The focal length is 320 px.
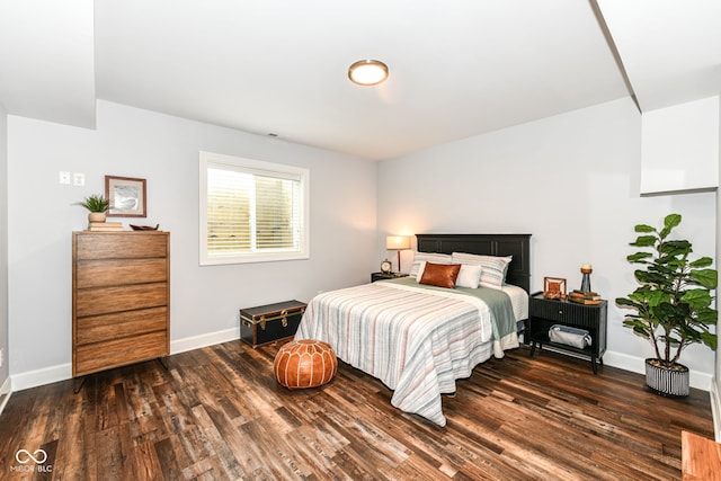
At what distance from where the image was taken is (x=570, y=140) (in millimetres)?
3381

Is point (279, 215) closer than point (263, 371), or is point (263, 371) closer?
point (263, 371)

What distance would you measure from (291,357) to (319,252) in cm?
227

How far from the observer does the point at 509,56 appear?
2.30 metres

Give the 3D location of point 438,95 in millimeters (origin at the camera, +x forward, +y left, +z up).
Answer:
(2920, -716, 1329)

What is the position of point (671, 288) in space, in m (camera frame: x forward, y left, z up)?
(2.62, -2.56, -0.40)

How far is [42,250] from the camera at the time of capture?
279cm

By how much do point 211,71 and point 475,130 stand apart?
296cm

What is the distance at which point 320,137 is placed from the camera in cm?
416

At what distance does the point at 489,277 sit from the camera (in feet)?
11.7

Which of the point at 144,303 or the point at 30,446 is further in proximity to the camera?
the point at 144,303

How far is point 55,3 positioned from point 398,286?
3.30 metres

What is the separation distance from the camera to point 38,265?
2.78m

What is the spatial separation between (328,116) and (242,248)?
76.9 inches

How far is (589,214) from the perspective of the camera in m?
3.26

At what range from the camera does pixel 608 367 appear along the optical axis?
3.07m

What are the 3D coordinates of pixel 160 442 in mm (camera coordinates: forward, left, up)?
(1992, 1247, -1258)

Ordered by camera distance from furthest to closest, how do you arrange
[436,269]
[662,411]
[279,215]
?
1. [279,215]
2. [436,269]
3. [662,411]

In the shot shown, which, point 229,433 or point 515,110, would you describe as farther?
point 515,110

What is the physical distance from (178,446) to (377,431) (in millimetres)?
1233

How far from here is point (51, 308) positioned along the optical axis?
285cm

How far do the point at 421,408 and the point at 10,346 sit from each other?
337cm

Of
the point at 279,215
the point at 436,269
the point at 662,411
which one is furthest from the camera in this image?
the point at 279,215
